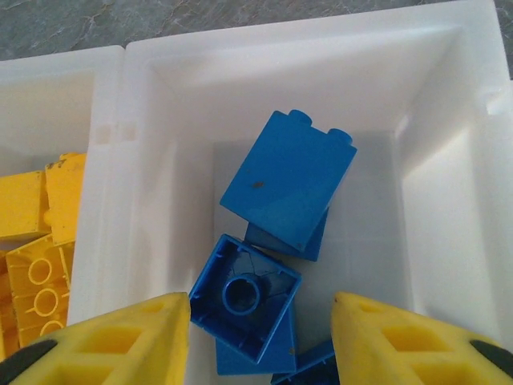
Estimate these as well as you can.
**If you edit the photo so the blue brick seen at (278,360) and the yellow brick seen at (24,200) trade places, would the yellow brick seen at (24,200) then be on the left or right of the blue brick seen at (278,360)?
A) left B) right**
B) right

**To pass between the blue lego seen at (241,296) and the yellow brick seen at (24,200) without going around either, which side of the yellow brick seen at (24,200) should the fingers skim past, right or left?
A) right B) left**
A) right

